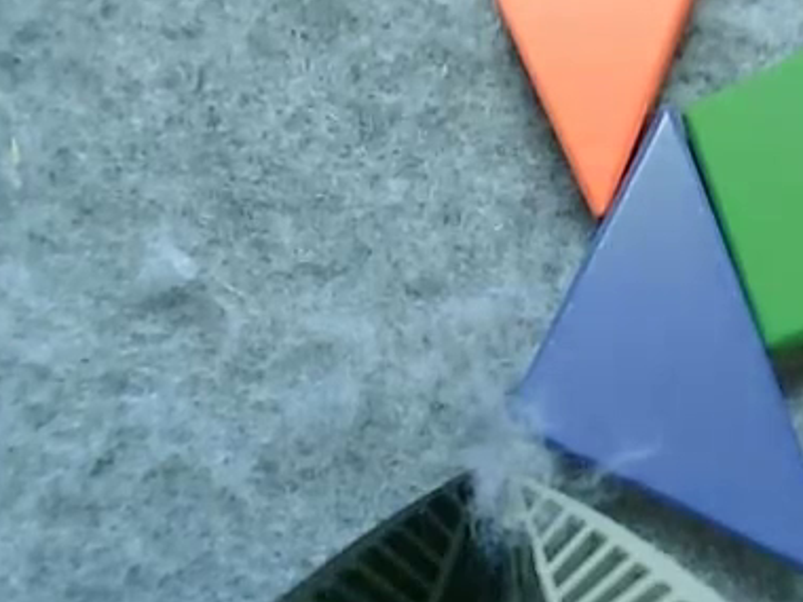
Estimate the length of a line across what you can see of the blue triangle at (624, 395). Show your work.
Actual size: about 3.1 cm
Endpoints: (534, 429), (762, 344)
Size in the image = sqrt((762 - 534)^2 + (429 - 344)^2) = 243 px
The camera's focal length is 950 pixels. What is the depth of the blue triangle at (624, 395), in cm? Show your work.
Distance from the camera = focal length * actual size / size in the image = 950 * 3.1 / 243 = 12.1 cm
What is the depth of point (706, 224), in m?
0.122
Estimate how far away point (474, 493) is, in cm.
12.5
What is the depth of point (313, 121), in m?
0.137
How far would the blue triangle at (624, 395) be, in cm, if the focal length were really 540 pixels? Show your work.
Distance from the camera = focal length * actual size / size in the image = 540 * 3.1 / 243 = 6.9 cm
